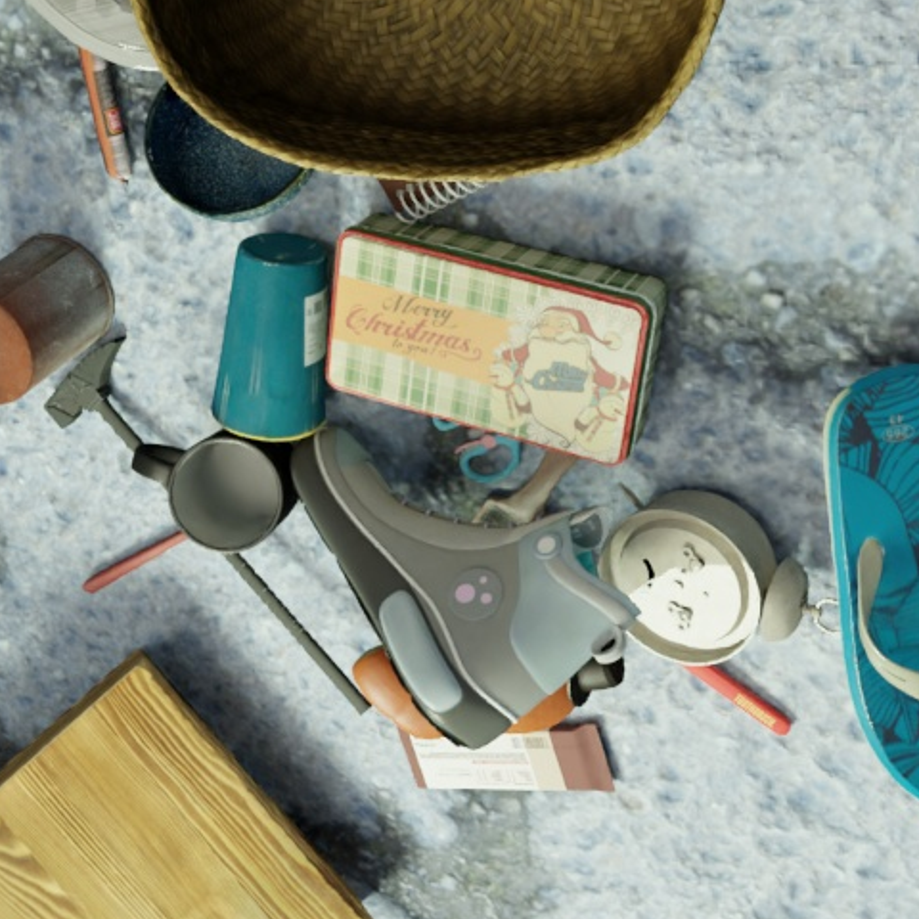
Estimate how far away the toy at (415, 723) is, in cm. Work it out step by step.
Opposite edges: (349, 673), (567, 717)
Real span across the view ~ 14.7 cm
Apparent span = sqrt((567 - 349)**2 + (717 - 673)**2) = 222 px
Focal length ~ 1760 px
Depth = focal length * real span / apparent span = 1760 * 14.7 / 222 = 116.5 cm
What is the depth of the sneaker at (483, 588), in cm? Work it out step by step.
Opposite edges: (326, 426), (497, 736)
Real span across the view ~ 22.4 cm
Apparent span = sqrt((497 - 326)**2 + (736 - 426)**2) = 354 px
Depth = focal length * real span / apparent span = 1760 * 22.4 / 354 = 111.4 cm
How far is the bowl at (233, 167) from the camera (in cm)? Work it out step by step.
Opposite edges: (149, 108), (294, 196)
Real span across the view ~ 10.7 cm
Apparent span = sqrt((294 - 149)**2 + (196 - 108)**2) = 170 px
Depth = focal length * real span / apparent span = 1760 * 10.7 / 170 = 110.8 cm
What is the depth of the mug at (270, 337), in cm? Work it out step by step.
Opposite edges: (277, 232), (267, 441)
Real span across the view ~ 13.7 cm
Apparent span = sqrt((277 - 267)**2 + (441 - 232)**2) = 209 px
Depth = focal length * real span / apparent span = 1760 * 13.7 / 209 = 115.4 cm
